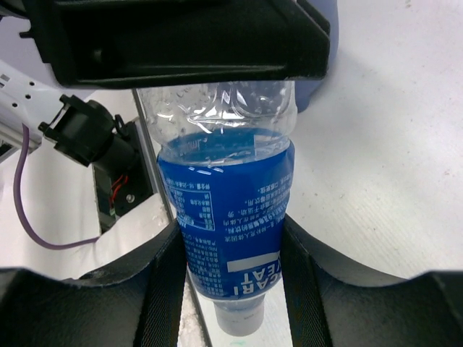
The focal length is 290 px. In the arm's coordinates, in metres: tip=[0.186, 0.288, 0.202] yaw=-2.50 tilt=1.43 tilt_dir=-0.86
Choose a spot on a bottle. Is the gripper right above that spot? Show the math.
Bottle: pixel (226, 158)
Spot straight below the gripper: (234, 212)
Gap right in the picture: about 0.020 m, ignoring height (the point only appears left of the landing spot because of the viewpoint)
Gap up in the picture: about -0.002 m
Picture right, in the arm's axes = (cos(yaw), sin(yaw)) = (cos(-2.50), sin(-2.50)) = (-0.801, -0.598)
Picture up, in the arm's axes = (-sin(yaw), cos(yaw)) = (0.598, -0.801)
Move = gap right * picture right + gap up * picture up = 0.020 * (-0.801, -0.598) + (-0.002) * (0.598, -0.801) = (-0.017, -0.010) m
Goal = tip + move = (0.186, 0.288) + (-0.017, -0.010) = (0.169, 0.278) m
Length of the move = sqrt((-0.017)^2 + (-0.010)^2) = 0.01972 m
Lined up (within 0.02 m)? 0.01972 < 0.02, so yes
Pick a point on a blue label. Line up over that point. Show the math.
Blue label: pixel (230, 206)
Spot straight below the gripper: (234, 212)
Gap right in the picture: about 0.016 m
Gap up in the picture: about -0.016 m, ignoring height (the point only appears above the landing spot because of the viewpoint)
Picture right, in the arm's axes = (cos(yaw), sin(yaw)) = (cos(-2.50), sin(-2.50)) = (-0.801, -0.598)
Picture up, in the arm's axes = (-sin(yaw), cos(yaw)) = (0.598, -0.801)
Move = gap right * picture right + gap up * picture up = 0.016 * (-0.801, -0.598) + (-0.016) * (0.598, -0.801) = (-0.022, 0.003) m
Goal = tip + move = (0.186, 0.288) + (-0.022, 0.003) = (0.164, 0.291) m
Length of the move = sqrt((-0.022)^2 + 0.003^2) = 0.022 m
Lined up to begin with (within 0.02 m)? 0.022 >= 0.02, so no
